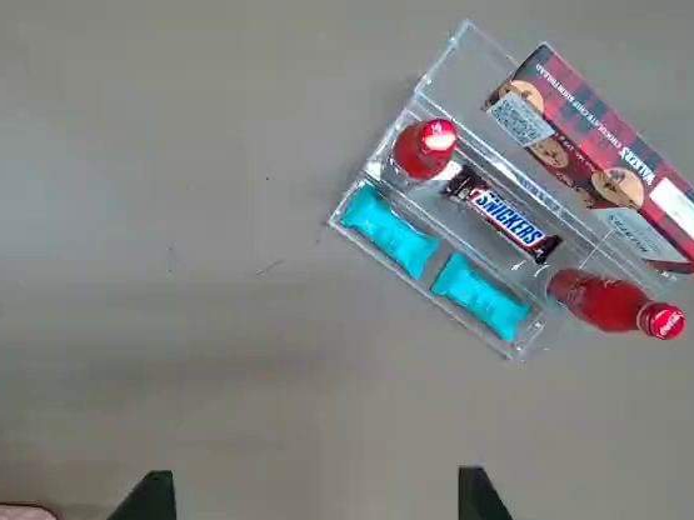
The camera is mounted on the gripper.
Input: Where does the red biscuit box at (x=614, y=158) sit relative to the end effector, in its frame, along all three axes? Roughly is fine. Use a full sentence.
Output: The move that takes the tool tip to the red biscuit box at (x=614, y=158), in its own frame, is 9 inches to the right, 6 inches up and 10 inches forward.
